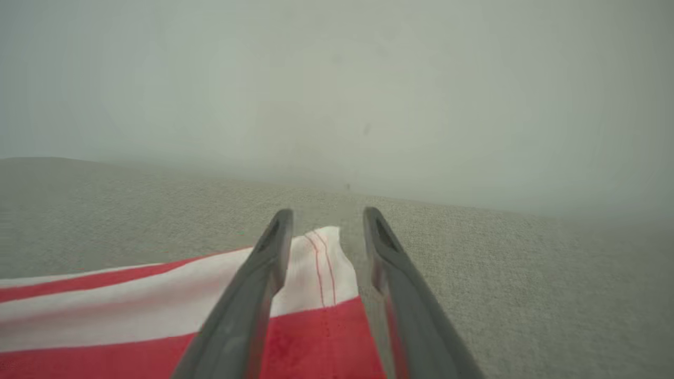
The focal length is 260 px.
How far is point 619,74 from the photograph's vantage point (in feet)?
0.766

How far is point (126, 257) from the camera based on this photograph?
151 millimetres

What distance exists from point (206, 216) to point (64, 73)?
541 millimetres

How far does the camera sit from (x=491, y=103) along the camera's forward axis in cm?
28.2

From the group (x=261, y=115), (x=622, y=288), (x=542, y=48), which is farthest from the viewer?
(x=261, y=115)

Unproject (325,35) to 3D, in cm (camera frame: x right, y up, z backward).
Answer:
(-1.6, 20.0, -29.3)

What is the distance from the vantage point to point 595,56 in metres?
0.232

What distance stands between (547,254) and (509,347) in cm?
7.3

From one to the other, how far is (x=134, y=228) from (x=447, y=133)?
32.4cm

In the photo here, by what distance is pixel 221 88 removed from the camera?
36.8 centimetres

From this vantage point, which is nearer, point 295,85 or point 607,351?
point 607,351

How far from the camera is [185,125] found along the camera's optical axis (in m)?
0.424

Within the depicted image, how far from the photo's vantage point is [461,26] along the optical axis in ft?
0.829

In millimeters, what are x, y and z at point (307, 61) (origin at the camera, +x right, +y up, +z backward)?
(-40, 182, -315)

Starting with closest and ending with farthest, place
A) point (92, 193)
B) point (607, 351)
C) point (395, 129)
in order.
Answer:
point (607, 351) < point (92, 193) < point (395, 129)

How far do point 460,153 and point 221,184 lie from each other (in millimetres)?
276

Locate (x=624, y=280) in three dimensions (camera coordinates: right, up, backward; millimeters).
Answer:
(147, -36, -126)

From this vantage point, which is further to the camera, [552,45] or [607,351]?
[552,45]

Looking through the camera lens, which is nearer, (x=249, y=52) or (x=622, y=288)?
(x=622, y=288)

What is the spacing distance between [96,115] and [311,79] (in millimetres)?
455

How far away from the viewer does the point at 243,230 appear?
6.77 inches

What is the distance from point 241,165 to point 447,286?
1.287ft

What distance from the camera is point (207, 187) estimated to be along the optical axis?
0.744 ft
